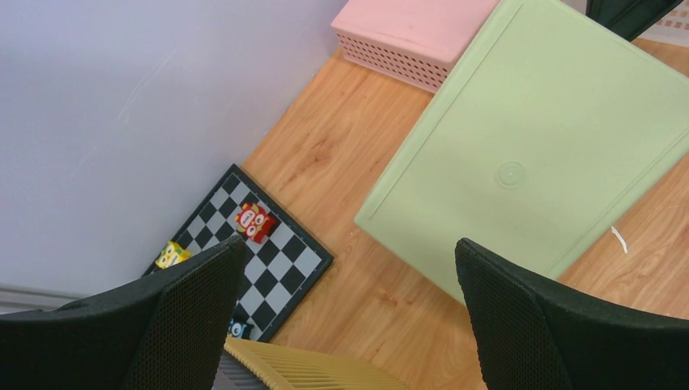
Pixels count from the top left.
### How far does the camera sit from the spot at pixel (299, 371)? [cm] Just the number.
26.2

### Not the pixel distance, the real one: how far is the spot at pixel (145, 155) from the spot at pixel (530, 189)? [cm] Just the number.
57.7

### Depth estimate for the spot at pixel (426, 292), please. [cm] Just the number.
46.9

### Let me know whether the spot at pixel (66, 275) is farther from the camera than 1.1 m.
no

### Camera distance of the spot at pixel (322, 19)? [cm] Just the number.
68.0

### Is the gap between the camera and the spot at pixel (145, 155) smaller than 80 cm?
yes

